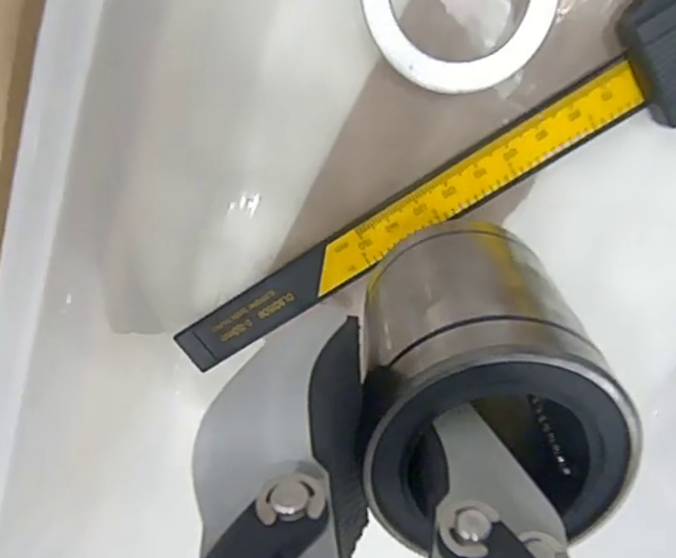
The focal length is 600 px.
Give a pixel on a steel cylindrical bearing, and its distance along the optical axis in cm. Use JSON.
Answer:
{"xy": [495, 359], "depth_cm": 10.7}

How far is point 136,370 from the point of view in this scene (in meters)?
0.218

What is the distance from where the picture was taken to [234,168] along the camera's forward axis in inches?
7.57

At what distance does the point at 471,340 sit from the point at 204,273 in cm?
11.5

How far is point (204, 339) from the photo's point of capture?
8.03 inches

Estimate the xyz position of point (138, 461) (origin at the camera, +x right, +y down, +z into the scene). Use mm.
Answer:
(-79, 71, 235)

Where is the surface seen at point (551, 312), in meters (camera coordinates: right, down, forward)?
(0.045, 0.007, 0.122)

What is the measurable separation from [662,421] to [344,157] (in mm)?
146

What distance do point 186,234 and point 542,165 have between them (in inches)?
4.38

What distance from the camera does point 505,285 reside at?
0.423 feet

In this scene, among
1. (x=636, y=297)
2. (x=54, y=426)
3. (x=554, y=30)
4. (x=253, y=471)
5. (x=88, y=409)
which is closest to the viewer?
(x=253, y=471)

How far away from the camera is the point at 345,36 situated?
17.8 centimetres

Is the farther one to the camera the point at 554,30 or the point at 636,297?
the point at 636,297

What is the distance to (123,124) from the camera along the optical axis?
0.179 m

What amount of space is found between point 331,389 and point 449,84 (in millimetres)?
90

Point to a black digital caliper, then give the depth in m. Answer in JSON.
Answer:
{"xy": [647, 81], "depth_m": 0.159}

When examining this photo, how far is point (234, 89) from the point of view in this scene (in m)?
0.185

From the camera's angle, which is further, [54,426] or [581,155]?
[581,155]

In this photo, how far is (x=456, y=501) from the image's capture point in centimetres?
9.4

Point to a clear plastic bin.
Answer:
(19,207)
